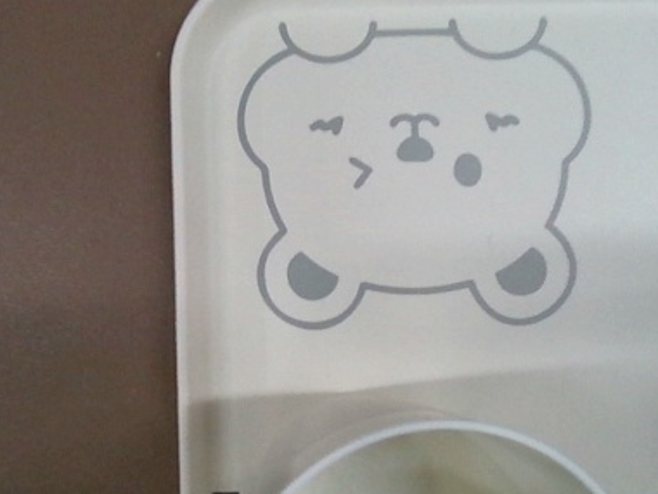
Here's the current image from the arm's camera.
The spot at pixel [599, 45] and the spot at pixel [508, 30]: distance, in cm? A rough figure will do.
~3 cm
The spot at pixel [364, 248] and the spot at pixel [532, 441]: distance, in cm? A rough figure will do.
~7 cm
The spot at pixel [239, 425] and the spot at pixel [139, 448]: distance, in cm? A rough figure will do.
~3 cm
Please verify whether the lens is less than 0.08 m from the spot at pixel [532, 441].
no
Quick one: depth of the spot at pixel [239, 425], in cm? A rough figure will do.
Roughly 20 cm from the viewpoint.
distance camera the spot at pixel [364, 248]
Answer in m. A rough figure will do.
The spot at pixel [364, 248] sits about 0.20 m away.
